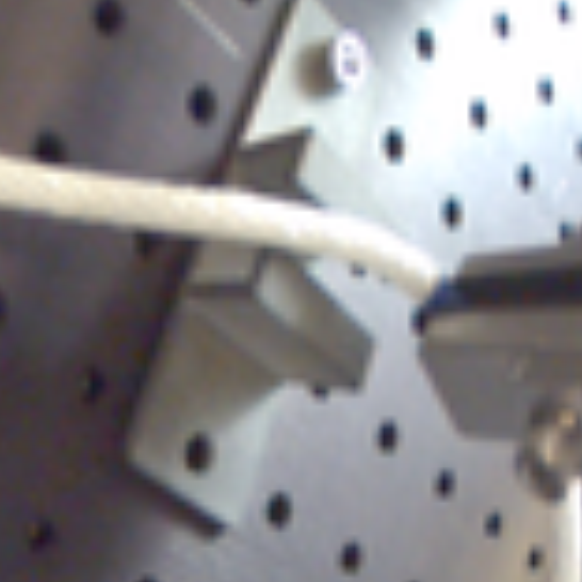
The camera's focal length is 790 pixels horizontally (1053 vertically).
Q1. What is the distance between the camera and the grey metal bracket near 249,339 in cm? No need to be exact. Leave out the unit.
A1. 16

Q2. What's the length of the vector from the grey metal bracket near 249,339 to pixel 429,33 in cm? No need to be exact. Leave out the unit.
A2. 9

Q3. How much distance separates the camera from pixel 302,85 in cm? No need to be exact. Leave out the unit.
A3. 17

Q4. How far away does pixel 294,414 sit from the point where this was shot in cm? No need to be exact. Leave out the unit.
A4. 18

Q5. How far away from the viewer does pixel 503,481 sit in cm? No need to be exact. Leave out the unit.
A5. 22

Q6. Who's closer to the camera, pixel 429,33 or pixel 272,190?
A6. pixel 272,190

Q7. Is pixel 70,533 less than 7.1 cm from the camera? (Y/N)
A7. N

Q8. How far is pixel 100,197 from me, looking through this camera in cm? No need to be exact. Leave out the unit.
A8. 13

